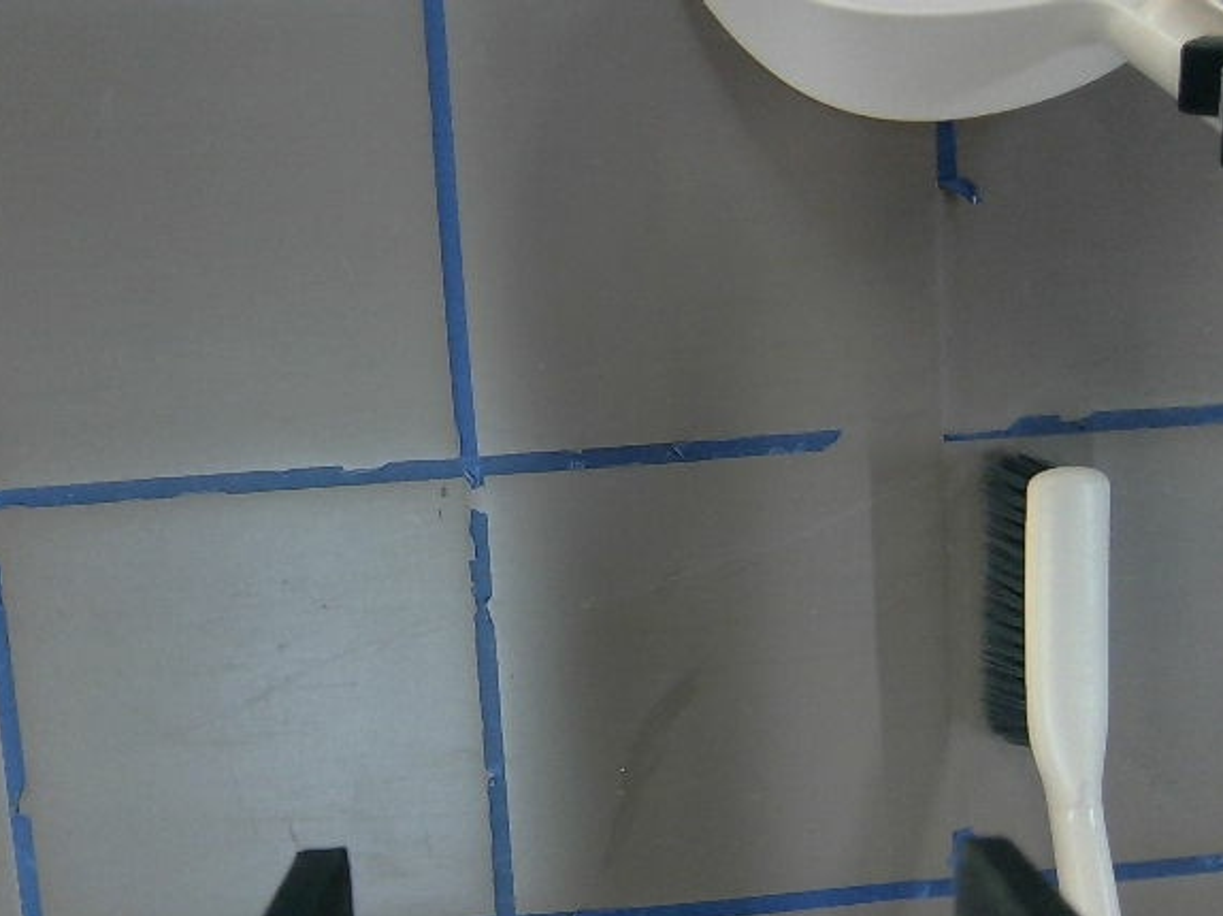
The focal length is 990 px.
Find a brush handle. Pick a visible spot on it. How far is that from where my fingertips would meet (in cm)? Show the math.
Where the fingertips would meet: at (647, 869), depth ~ 16.0 cm
Brush handle: at (1068, 499), depth ~ 45.2 cm
Forward = object depth - fingertip depth = 45.2 - 16.0 = 29.2 cm
Right of the fingertips ~ 21.5 cm
Down from the fingertips ~ -6.5 cm
Straight-line distance = sqrt(forward**2 + right**2 + down**2) = sqrt(29.2**2 + 21.5**2 + (-6.5)**2) = 36.8 cm
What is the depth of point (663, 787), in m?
0.51
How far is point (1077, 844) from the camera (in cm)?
46.1
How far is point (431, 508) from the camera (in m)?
0.49
